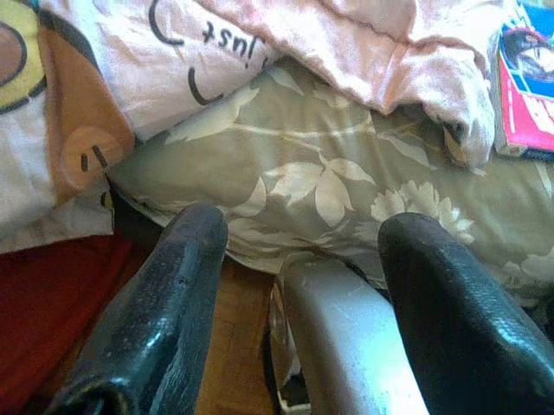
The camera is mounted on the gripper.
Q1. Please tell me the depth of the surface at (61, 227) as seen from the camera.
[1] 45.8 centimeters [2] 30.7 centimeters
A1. [2] 30.7 centimeters

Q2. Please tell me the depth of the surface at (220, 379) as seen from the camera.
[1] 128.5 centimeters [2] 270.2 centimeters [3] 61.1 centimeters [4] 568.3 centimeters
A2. [3] 61.1 centimeters

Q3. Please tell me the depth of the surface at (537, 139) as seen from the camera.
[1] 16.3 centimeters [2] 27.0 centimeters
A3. [2] 27.0 centimeters

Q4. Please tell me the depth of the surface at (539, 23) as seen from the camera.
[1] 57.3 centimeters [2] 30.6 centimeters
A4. [2] 30.6 centimeters

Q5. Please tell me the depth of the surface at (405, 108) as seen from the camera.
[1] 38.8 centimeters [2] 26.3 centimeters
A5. [2] 26.3 centimeters

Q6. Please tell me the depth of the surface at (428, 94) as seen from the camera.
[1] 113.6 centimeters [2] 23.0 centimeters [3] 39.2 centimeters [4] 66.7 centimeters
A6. [2] 23.0 centimeters

